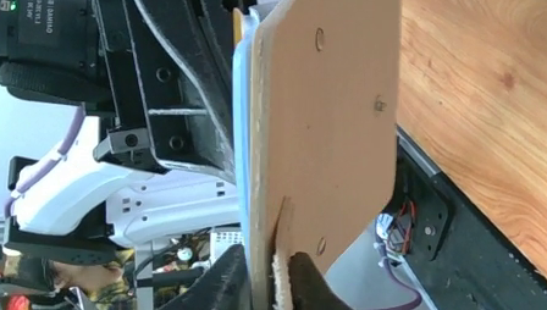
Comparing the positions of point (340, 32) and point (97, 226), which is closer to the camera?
point (340, 32)

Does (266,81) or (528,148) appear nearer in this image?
(266,81)

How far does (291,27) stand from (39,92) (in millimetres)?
220

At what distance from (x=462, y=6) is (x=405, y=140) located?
0.165 meters

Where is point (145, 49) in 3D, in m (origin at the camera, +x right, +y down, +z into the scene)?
(-0.054, -0.044, 0.227)

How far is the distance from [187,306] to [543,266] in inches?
14.68

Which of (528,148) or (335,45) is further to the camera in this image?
(528,148)

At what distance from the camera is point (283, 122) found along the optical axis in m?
0.137

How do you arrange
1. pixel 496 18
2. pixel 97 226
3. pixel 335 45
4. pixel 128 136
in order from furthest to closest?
pixel 97 226 → pixel 496 18 → pixel 128 136 → pixel 335 45

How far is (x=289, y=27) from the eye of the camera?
137 mm

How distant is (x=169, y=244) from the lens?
0.952m

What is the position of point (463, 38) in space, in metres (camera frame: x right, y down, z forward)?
(0.181, -0.110, 0.501)

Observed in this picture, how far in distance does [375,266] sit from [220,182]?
252 millimetres

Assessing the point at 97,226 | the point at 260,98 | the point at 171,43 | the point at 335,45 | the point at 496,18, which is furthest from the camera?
the point at 97,226

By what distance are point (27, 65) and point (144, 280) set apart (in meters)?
0.705

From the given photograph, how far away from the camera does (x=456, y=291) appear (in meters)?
0.499

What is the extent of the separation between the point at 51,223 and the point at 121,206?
0.073 metres

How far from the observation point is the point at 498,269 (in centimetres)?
44.2

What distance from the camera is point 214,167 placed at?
21.2 cm

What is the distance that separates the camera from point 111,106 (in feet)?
1.082

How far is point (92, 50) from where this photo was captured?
29.6 centimetres

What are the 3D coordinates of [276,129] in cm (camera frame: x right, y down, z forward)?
(0.1, -0.6, 13.3)

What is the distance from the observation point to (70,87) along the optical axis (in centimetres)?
30.8
